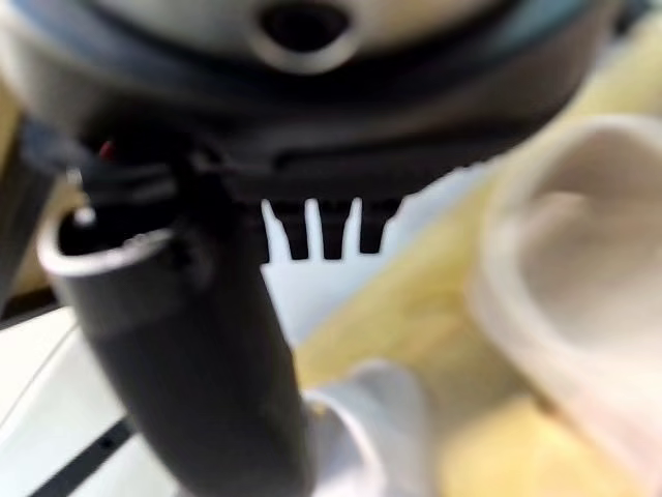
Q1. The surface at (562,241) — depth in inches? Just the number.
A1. 7.1

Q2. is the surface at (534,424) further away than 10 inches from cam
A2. No.

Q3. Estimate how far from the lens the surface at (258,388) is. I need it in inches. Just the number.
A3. 2.5

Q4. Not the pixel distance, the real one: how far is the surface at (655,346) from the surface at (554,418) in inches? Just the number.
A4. 2.2

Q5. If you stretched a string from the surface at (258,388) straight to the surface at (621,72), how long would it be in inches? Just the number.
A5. 11.3

